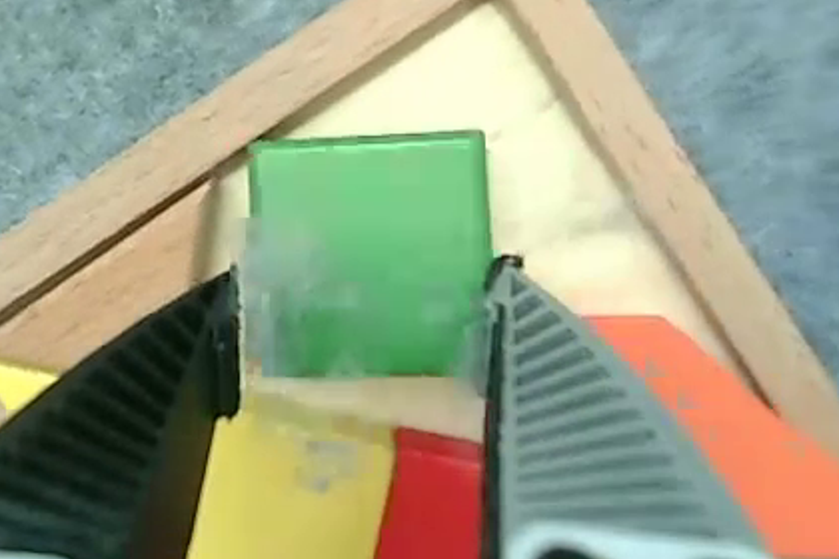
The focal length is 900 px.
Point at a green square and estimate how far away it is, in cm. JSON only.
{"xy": [370, 254], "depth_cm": 12.3}
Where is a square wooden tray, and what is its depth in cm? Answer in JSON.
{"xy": [594, 52], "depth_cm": 13.2}
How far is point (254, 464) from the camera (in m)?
0.145
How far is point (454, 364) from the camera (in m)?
0.122
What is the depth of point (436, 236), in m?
0.123
